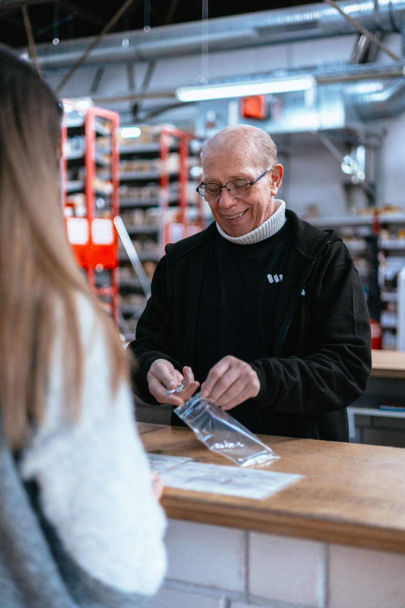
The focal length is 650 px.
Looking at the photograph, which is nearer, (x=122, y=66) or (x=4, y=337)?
(x=4, y=337)

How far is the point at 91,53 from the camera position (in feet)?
37.8

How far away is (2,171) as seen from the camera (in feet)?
2.59

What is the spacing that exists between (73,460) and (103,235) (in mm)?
8215

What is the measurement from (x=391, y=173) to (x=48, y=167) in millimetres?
11900

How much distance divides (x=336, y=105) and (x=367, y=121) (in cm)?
98

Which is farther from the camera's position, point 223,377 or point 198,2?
point 198,2

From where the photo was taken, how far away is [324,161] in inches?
495

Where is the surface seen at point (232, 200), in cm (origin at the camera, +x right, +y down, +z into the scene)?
(9, -32, 204)

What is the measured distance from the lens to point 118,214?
11336 millimetres

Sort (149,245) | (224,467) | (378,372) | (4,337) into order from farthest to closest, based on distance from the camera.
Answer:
(149,245), (378,372), (224,467), (4,337)

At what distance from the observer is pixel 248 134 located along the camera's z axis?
2.04m

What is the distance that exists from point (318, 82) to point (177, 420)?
22.2 feet

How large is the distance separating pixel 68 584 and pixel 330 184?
1237 centimetres

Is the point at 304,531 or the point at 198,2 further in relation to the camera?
the point at 198,2

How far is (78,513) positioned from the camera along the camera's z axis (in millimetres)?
793

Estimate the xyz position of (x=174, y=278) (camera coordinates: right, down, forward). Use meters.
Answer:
(-0.09, -0.08, 2.16)

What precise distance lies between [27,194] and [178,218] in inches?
404

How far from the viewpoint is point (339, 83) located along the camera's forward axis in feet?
35.1

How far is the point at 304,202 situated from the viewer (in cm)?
1284

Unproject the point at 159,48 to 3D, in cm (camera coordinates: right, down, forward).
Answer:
(-73, -431, 1099)

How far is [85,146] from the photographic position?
8.83 m

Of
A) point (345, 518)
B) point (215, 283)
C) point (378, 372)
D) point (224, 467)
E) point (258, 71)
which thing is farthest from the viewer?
point (258, 71)
